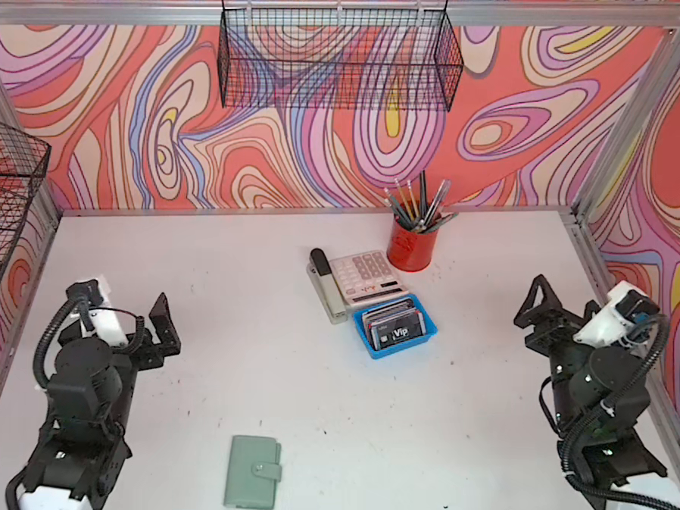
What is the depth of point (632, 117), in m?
1.088
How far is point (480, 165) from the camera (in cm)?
120.9
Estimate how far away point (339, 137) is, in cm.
115.5
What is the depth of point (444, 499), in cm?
84.2
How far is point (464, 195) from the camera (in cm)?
127.0
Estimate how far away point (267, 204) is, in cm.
127.9
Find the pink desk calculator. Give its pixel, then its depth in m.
(372, 276), 1.101 m
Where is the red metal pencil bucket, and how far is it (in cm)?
(408, 249), 107.7 cm
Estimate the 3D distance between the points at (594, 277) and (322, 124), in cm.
64.8
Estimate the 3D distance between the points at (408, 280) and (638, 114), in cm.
54.8
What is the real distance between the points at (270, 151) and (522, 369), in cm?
65.3
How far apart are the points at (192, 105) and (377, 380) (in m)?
0.627
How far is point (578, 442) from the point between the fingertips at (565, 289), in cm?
24.0
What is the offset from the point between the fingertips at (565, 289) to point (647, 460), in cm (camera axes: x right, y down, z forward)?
0.2, 17.5, -18.0
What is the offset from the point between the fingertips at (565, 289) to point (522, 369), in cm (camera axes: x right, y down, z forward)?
2.8, 15.2, 21.8
